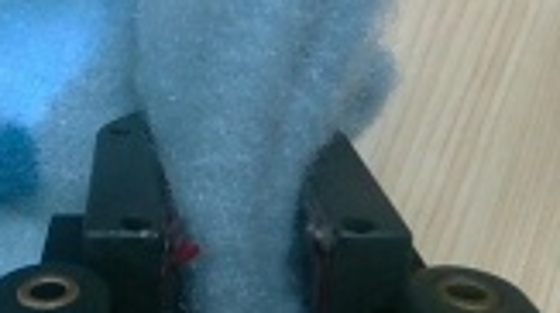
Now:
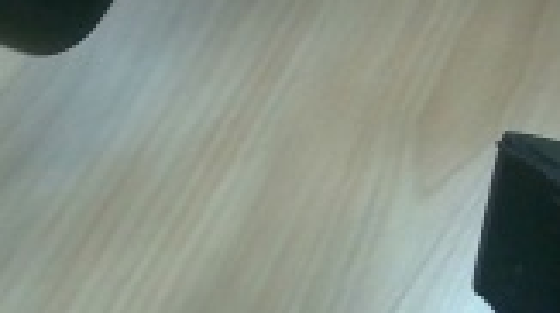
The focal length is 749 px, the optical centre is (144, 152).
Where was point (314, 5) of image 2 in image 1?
[523, 1]
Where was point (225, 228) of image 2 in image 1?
[476, 221]
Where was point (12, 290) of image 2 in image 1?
hidden
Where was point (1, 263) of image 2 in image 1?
hidden
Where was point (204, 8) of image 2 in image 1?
[416, 26]
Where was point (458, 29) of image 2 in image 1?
out of view
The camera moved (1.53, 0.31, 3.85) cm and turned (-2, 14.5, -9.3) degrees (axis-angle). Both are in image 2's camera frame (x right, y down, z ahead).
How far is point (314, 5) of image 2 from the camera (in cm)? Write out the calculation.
Same point in image 1: (523, 1)
Lens distortion: small
Corrected for the turn = (523, 1) rotated by (2, -14.5, 9.3) degrees = (329, 32)
Parallax in y = 32 - 5 = 27 px
Pixels from centre = 32 - 152 = -120 px
Depth = (focal length * move down - pixels from centre * move ahead) / parallax = (749 * 0.31 - (-120) * 3.85) / 27 = (232.19 - (-462)) / 27 = 694.19 / 27 = 25.7 cm
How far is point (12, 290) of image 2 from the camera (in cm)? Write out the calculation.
Same point in image 1: hidden, so can't triangulate
Depth ~ 21.0 cm
